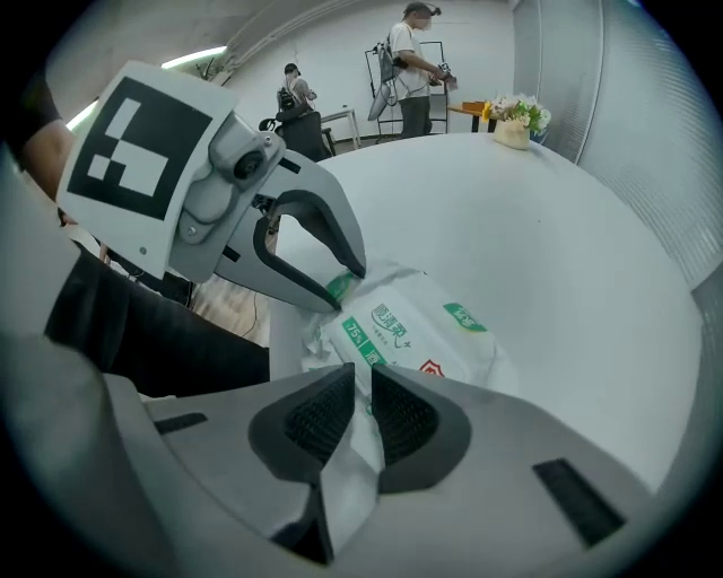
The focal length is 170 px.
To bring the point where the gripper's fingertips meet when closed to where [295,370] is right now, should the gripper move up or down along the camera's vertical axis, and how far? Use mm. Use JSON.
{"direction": "down", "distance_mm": 38}

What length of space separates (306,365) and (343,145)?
4.599 m

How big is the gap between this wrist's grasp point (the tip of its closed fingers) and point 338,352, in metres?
0.028

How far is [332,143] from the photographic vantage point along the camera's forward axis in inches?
55.81

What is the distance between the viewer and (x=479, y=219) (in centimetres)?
21.9

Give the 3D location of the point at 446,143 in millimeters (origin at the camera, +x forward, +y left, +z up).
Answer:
(406, -254, 430)

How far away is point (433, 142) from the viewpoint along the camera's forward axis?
0.422 m

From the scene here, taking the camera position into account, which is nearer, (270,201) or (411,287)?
(270,201)

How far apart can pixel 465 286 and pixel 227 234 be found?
0.714 ft

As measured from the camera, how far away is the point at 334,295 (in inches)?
6.65

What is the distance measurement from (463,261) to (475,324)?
0.091 m

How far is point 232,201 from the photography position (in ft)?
0.267

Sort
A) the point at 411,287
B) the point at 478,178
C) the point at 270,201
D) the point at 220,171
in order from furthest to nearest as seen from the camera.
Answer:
1. the point at 478,178
2. the point at 411,287
3. the point at 270,201
4. the point at 220,171

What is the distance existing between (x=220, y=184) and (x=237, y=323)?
1.684 meters

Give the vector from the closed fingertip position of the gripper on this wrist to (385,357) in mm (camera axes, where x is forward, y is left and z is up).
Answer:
(12, -23, 0)

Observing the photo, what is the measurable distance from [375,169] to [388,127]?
3884 millimetres

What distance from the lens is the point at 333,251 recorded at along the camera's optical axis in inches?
6.52

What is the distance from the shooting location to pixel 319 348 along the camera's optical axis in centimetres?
14.5

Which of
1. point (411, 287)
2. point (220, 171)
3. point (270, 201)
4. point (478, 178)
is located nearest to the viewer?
point (220, 171)

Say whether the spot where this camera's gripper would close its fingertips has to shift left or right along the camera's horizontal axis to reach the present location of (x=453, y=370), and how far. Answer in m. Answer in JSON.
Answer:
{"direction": "right", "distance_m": 0.071}

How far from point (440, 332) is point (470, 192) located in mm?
276

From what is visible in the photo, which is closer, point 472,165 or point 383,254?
point 383,254

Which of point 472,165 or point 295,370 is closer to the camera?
point 295,370

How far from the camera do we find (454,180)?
0.935 feet

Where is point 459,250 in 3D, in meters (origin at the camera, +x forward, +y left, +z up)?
(0.198, -0.120, 0.043)

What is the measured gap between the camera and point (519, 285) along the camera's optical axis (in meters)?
0.156

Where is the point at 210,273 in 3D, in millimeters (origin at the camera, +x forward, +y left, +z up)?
(90, 100, 7)
